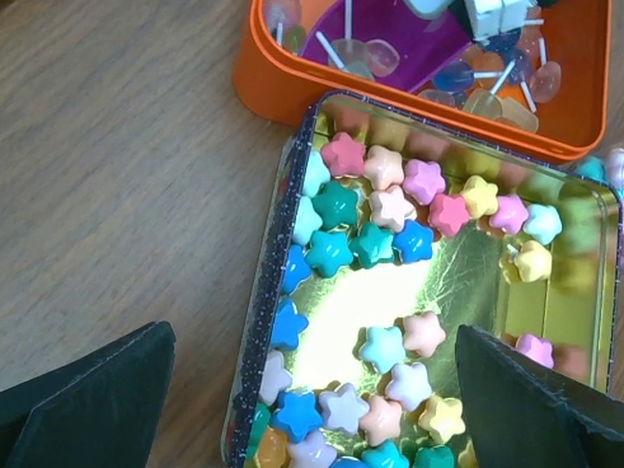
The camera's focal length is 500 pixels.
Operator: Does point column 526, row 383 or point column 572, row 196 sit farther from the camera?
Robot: That's point column 572, row 196.
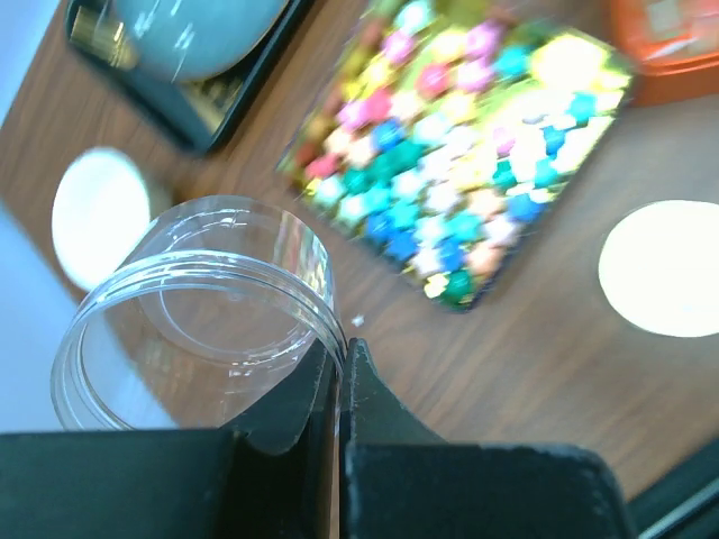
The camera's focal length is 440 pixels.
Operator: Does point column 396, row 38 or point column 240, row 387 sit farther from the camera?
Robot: That's point column 396, row 38.
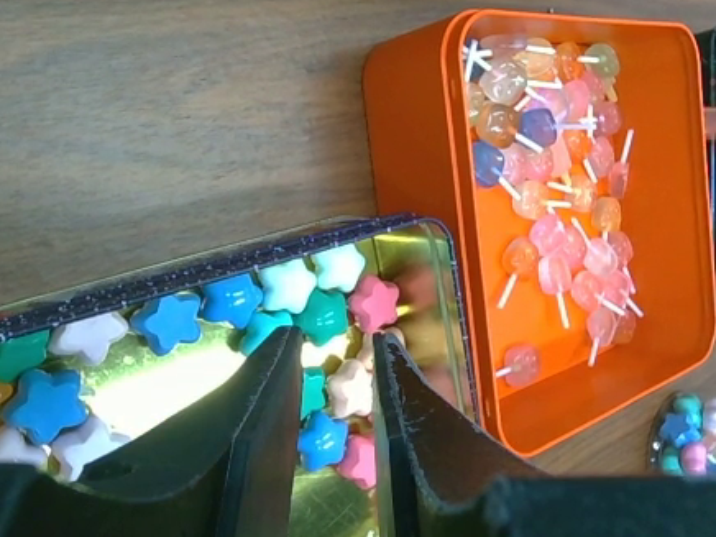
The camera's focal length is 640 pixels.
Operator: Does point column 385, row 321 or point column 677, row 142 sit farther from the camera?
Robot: That's point column 677, row 142.
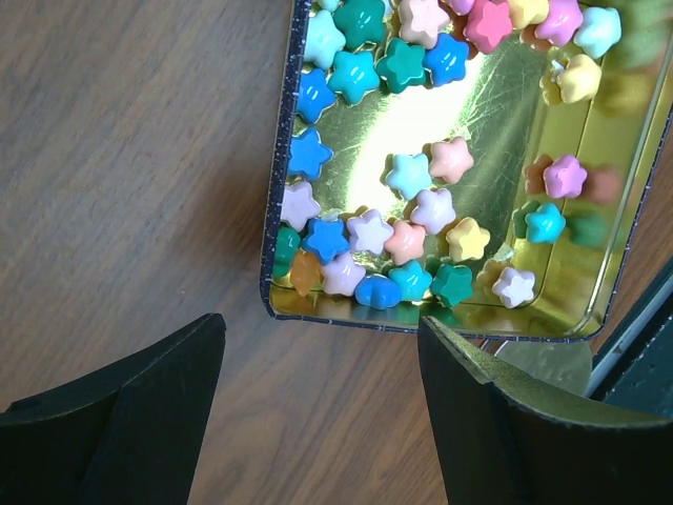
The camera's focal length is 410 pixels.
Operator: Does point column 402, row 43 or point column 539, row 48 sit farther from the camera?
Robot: That's point column 539, row 48.
